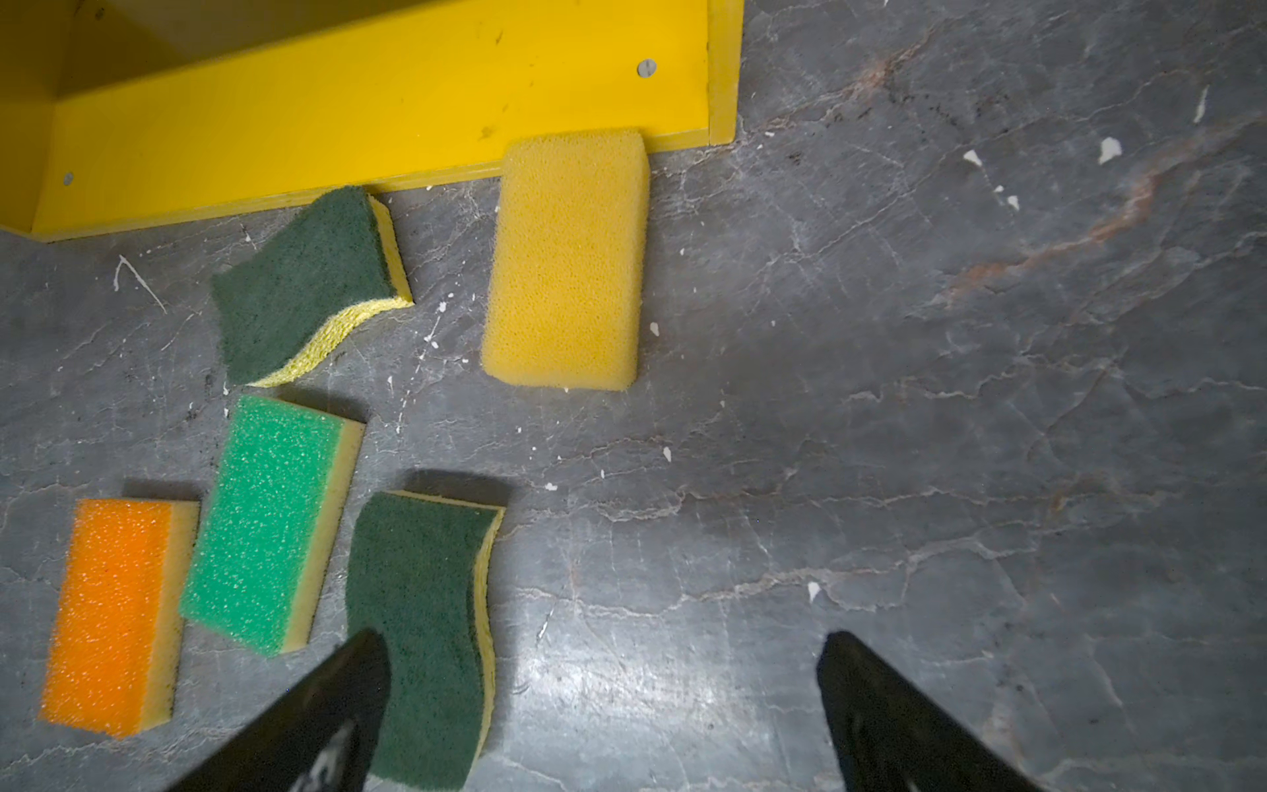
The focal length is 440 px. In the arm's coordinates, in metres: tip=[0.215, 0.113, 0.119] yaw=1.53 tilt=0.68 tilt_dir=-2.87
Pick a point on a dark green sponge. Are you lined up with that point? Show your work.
Dark green sponge: at (323, 276)
Spot straight below the gripper: (662, 559)
Gap right in the image ≈ -0.176 m
Gap up in the image ≈ 0.137 m
Image right, in the arm's axes = (cos(yaw), sin(yaw)) = (cos(1.53), sin(1.53)) = (0.041, 0.999)
Image up, in the arm's axes = (-sin(yaw), cos(yaw)) = (-0.999, 0.041)
Move = gap right × image right + gap up × image up = -0.176 × (0.041, 0.999) + 0.137 × (-0.999, 0.041) = (-0.144, -0.170) m
New position = tip + move = (0.215, 0.113) + (-0.144, -0.170) = (0.071, -0.057) m
Distance to move = √((-0.144)² + (-0.170)²) = 0.223 m
Lined up (within 0.02 m)? 0.223 ≥ 0.02, so no
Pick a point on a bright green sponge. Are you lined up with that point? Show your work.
Bright green sponge: at (266, 537)
Spot straight below the gripper: (662, 559)
Gap right in the image ≈ -0.201 m
Gap up in the image ≈ 0.008 m
Image right, in the arm's axes = (cos(yaw), sin(yaw)) = (cos(1.53), sin(1.53)) = (0.041, 0.999)
Image up, in the arm's axes = (-sin(yaw), cos(yaw)) = (-0.999, 0.041)
Move = gap right × image right + gap up × image up = -0.201 × (0.041, 0.999) + 0.008 × (-0.999, 0.041) = (-0.016, -0.200) m
New position = tip + move = (0.215, 0.113) + (-0.016, -0.200) = (0.199, -0.087) m
Distance to move = √((-0.016)² + (-0.200)²) = 0.201 m
Lined up (within 0.02 m)? 0.201 ≥ 0.02, so no
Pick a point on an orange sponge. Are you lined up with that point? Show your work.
Orange sponge: at (116, 631)
Spot straight below the gripper: (662, 559)
Gap right in the image ≈ -0.303 m
Gap up in the image ≈ -0.041 m
Image right, in the arm's axes = (cos(yaw), sin(yaw)) = (cos(1.53), sin(1.53)) = (0.041, 0.999)
Image up, in the arm's axes = (-sin(yaw), cos(yaw)) = (-0.999, 0.041)
Move = gap right × image right + gap up × image up = -0.303 × (0.041, 0.999) + (-0.041) × (-0.999, 0.041) = (0.029, -0.304) m
New position = tip + move = (0.215, 0.113) + (0.029, -0.304) = (0.244, -0.191) m
Distance to move = √(0.029² + (-0.304)²) = 0.305 m
Lined up (within 0.02 m)? 0.305 ≥ 0.02, so no
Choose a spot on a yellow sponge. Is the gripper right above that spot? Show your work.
Yellow sponge: at (565, 292)
Spot straight below the gripper: (662, 559)
Gap right in the image ≈ -0.038 m
Gap up in the image ≈ 0.113 m
Image right, in the arm's axes = (cos(yaw), sin(yaw)) = (cos(1.53), sin(1.53)) = (0.041, 0.999)
Image up, in the arm's axes = (-sin(yaw), cos(yaw)) = (-0.999, 0.041)
Move = gap right × image right + gap up × image up = -0.038 × (0.041, 0.999) + 0.113 × (-0.999, 0.041) = (-0.114, -0.033) m
New position = tip + move = (0.215, 0.113) + (-0.114, -0.033) = (0.101, 0.080) m
Distance to move = √((-0.114)² + (-0.033)²) = 0.119 m
Lined up (within 0.02 m)? 0.119 ≥ 0.02, so no
